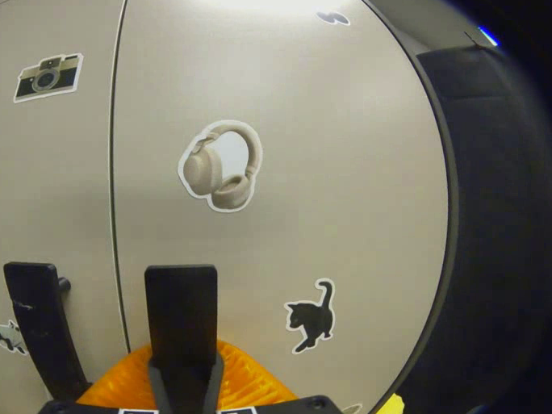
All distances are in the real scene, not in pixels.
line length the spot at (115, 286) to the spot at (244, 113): 13.7 cm
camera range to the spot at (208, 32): 13.9 cm
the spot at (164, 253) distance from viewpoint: 12.7 cm
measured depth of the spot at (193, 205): 13.2 cm
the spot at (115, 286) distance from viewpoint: 11.7 cm
